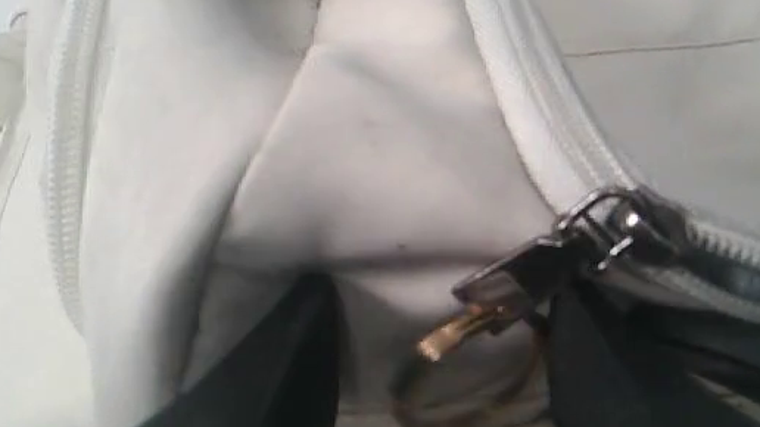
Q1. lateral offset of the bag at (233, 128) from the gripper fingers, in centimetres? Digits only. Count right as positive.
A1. -3.5

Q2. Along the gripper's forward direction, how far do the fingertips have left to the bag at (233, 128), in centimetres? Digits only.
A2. 1.5

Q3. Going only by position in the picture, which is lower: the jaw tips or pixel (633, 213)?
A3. the jaw tips

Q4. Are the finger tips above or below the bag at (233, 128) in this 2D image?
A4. below

